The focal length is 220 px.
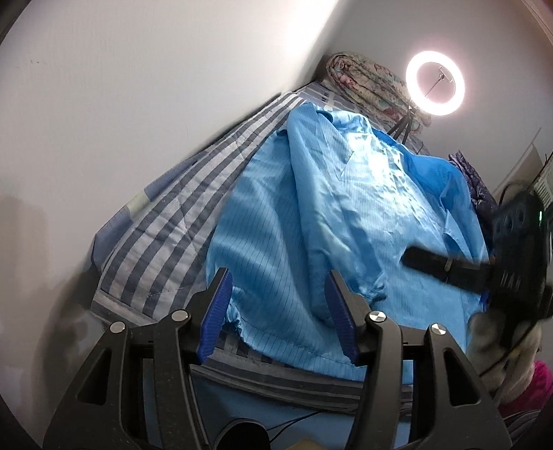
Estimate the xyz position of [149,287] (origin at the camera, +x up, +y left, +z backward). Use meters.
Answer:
(-0.053, 0.107, -0.155)

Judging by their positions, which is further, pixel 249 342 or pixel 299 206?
pixel 299 206

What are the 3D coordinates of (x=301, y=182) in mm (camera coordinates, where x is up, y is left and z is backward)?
(55, -32, -275)

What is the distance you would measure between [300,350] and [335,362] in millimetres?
40

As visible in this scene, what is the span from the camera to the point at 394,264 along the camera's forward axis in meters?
0.283

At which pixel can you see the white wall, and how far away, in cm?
(134, 83), 12.5 cm

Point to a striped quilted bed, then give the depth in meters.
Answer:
[159, 221], 0.194 meters

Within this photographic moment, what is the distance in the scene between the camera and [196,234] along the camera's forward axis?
203 mm

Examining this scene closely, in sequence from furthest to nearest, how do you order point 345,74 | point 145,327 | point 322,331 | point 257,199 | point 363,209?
point 345,74, point 363,209, point 257,199, point 322,331, point 145,327

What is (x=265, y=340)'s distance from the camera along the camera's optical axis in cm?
16.3

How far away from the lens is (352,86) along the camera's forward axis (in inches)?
42.50

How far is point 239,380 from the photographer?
0.154 meters

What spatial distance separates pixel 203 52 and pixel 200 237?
8.40 inches

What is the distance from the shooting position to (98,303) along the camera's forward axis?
0.436 feet

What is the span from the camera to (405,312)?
237 mm

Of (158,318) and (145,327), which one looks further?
(158,318)

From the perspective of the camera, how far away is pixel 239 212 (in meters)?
0.231

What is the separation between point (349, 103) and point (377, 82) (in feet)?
0.878

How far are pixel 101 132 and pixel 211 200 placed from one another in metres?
0.141
